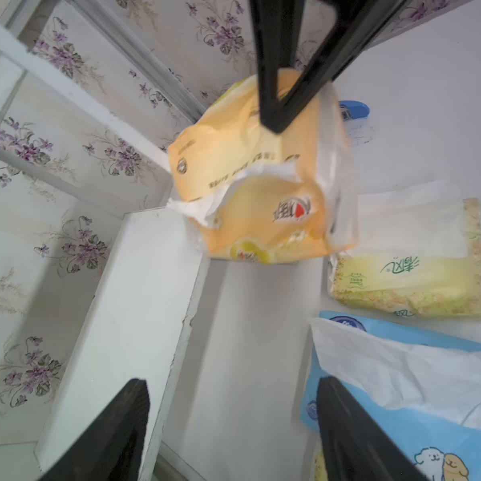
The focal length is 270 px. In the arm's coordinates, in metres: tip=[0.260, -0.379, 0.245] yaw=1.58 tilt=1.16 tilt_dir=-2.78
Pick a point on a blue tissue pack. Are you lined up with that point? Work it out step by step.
Blue tissue pack: pixel (412, 396)
Where the gripper would land, going straight down: (372, 407)
Offset right in the picture ≈ 0.030 m
Offset up in the picture ≈ 0.005 m
Picture right, in the arm's axes = (cos(yaw), sin(yaw)) = (cos(1.58), sin(1.58)) = (-0.009, 1.000)
Picture up, in the arm's axes = (-sin(yaw), cos(yaw)) = (-1.000, -0.009)
Move = offset right × picture right + offset up × picture up = 0.030 × (-0.009, 1.000) + 0.005 × (-1.000, -0.009) = (-0.005, 0.030) m
Goal = tip + move = (0.260, -0.379) + (-0.005, 0.030) = (0.255, -0.349) m
Length of the move = √((-0.005)² + 0.030²) = 0.030 m
Lined up (within 0.02 m)? 0.030 ≥ 0.02, so no
